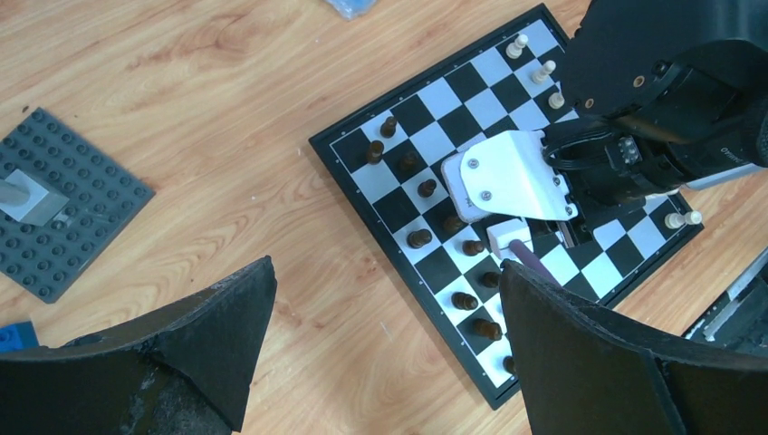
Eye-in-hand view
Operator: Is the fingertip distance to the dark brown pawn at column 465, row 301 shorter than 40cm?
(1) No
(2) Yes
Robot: (2)
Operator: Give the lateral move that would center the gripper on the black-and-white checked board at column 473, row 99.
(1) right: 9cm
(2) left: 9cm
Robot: (1)
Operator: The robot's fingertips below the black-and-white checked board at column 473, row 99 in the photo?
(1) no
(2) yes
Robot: (2)
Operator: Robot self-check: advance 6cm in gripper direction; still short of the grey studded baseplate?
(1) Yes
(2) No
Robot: (1)
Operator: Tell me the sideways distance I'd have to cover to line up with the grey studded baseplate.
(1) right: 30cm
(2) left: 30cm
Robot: (2)
